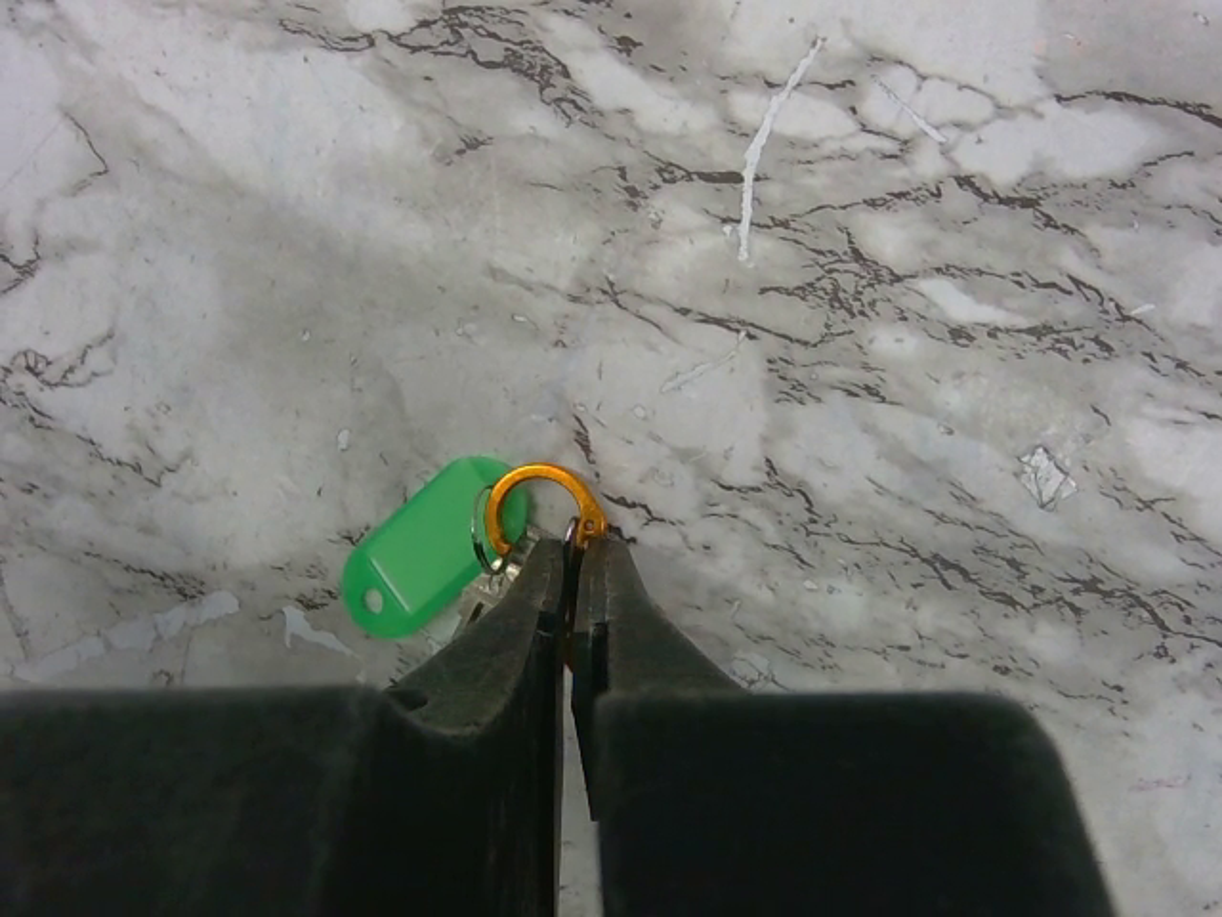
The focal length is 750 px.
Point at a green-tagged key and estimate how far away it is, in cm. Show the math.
Location: (413, 564)
Edge pixels: (400, 508), (468, 582)
Size in pixels = sqrt((468 - 400)^2 + (582 - 508)^2) = 100 px
True size: about 2.2 cm
Distance = focal length * true size / size in pixels = 750 * 2.2 / 100 = 16.5 cm
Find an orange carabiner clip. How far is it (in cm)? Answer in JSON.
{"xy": [592, 526], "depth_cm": 15.4}
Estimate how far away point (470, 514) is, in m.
0.16
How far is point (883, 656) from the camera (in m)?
0.15
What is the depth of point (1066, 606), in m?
0.15
